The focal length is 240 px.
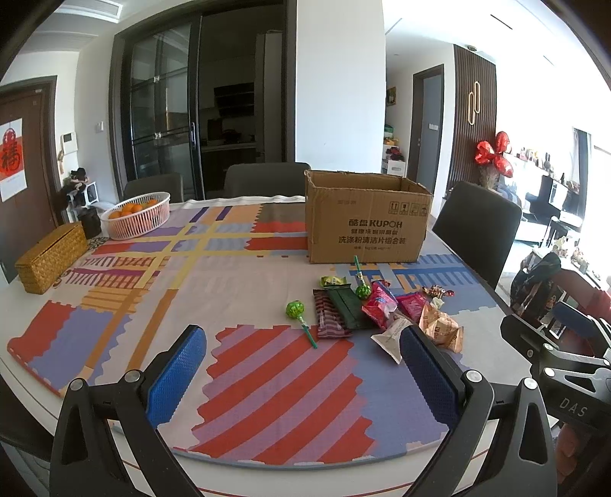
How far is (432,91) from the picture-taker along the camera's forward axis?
7.796ft

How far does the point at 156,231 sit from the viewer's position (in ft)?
1.948

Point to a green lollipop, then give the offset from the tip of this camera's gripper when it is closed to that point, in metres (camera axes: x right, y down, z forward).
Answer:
[294, 310], offset (-0.010, 0.034, 0.186)

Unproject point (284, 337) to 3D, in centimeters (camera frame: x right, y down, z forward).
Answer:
(-2.4, 10.2, 29.8)

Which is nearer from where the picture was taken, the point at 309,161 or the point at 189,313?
the point at 189,313

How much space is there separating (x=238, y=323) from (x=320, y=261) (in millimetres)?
200

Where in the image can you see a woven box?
[52,258]

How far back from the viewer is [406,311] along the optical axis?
1.061ft

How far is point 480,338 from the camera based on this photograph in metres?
0.270

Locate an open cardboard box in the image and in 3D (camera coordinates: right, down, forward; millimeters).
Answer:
[366, 221], at (113, -67, 401)

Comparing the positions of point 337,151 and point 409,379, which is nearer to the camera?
point 409,379

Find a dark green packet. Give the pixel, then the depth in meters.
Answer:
[345, 306], 0.324 meters

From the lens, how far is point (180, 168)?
159.1 centimetres

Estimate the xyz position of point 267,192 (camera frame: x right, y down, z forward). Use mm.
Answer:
(-142, -276, 927)

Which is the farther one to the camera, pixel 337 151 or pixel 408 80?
pixel 408 80

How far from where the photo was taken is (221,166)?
327.7 centimetres

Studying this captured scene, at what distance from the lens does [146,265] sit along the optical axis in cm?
43.8

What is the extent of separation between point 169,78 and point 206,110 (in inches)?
84.02

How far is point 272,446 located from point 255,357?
0.117 metres

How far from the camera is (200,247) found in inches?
19.95

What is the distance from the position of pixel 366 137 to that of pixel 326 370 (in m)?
1.536
